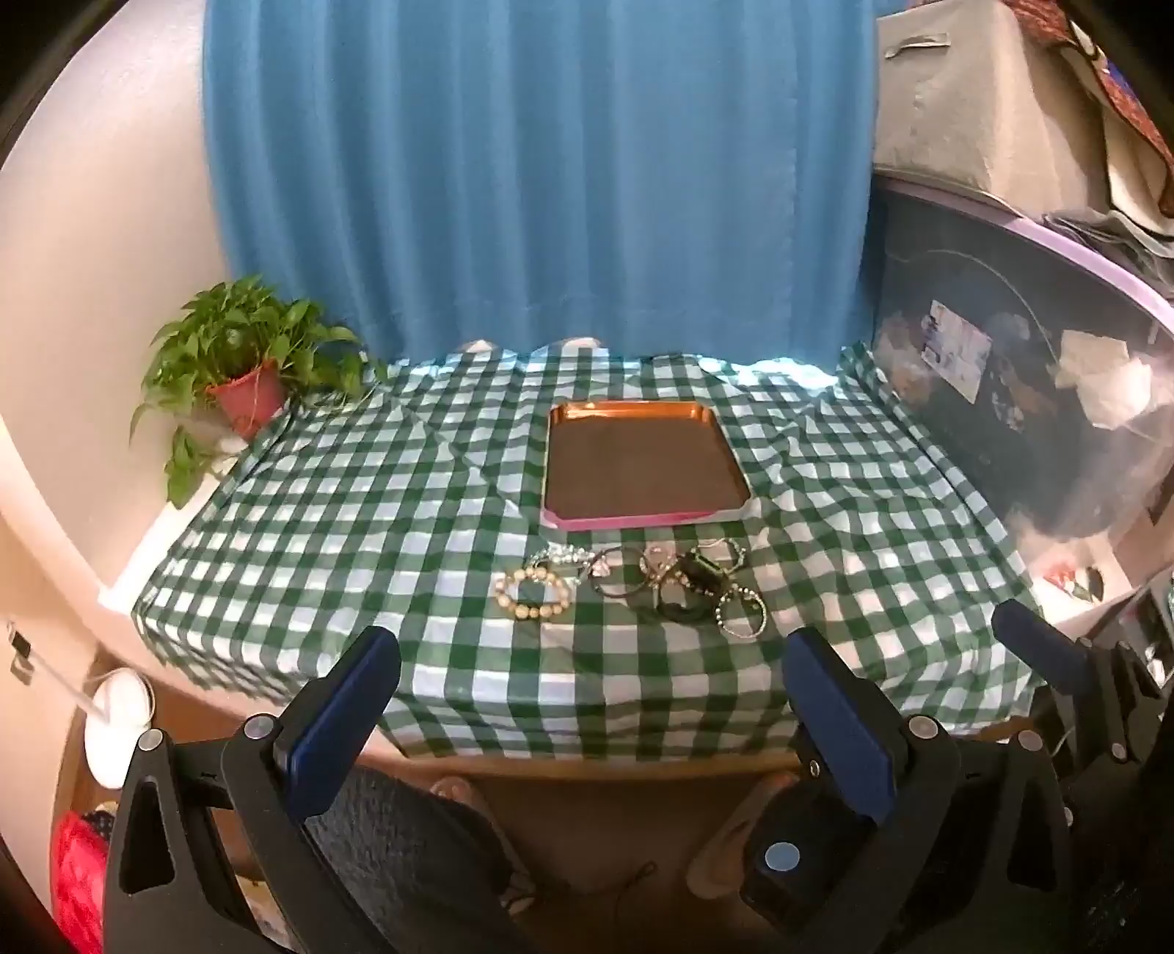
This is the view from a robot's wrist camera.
Q: how wide would u say the jewelry at (x=515, y=607) is
(in centimeters)
A: Around 7.5 centimetres across.
Q: what depth is the copper tray at
(in centimeters)
A: Roughly 59.9 centimetres.
Q: Let me know the depth of the potted plant. (in centimeters)
A: Around 56.8 centimetres.
Q: For this image, determine the depth of the jewelry at (x=515, y=607). (in centimeters)
A: Estimated at 42.4 centimetres.
